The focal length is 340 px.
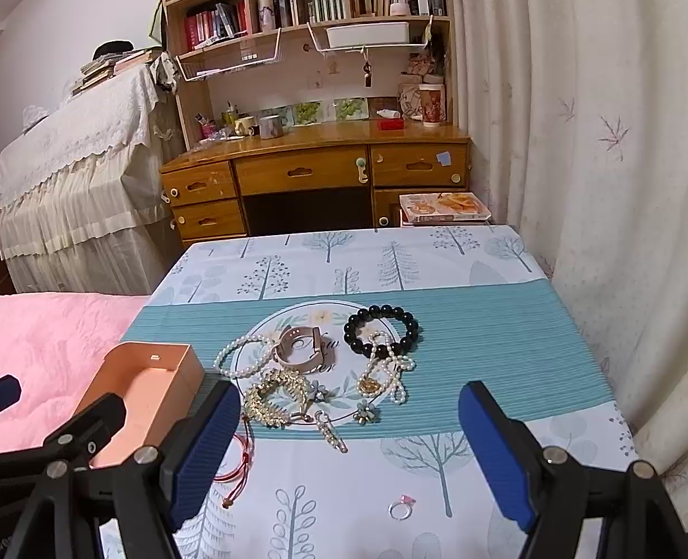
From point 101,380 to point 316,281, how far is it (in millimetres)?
344

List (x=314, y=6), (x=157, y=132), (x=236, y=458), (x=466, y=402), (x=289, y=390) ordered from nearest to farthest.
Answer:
(x=466, y=402)
(x=236, y=458)
(x=289, y=390)
(x=314, y=6)
(x=157, y=132)

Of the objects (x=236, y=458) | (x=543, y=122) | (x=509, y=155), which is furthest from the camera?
(x=509, y=155)

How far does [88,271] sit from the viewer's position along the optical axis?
1.358 meters

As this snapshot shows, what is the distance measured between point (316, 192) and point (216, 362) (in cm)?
93.2

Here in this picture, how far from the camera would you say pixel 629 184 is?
31.8 centimetres

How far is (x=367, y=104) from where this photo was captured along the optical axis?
4.846ft

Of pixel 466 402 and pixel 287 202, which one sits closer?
pixel 466 402

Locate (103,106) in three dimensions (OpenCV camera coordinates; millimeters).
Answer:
(-1101, -805, 1126)

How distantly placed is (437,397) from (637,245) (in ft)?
1.121

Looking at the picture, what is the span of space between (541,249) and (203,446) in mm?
759

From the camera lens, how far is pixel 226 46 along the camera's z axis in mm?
1156

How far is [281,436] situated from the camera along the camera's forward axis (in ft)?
1.006

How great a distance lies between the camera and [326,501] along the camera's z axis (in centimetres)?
24.7

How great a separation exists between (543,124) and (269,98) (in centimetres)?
134.6

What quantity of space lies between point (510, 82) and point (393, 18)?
565 millimetres

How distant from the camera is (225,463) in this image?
0.282 metres

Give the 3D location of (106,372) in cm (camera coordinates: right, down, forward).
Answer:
(-30.5, 11.5, 34.7)

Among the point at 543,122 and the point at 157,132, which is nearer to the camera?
the point at 543,122

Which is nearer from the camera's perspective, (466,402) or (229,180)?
(466,402)

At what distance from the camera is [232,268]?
0.585 meters

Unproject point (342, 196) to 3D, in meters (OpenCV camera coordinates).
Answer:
(-0.005, -0.303, 1.221)

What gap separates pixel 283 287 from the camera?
20.55 inches
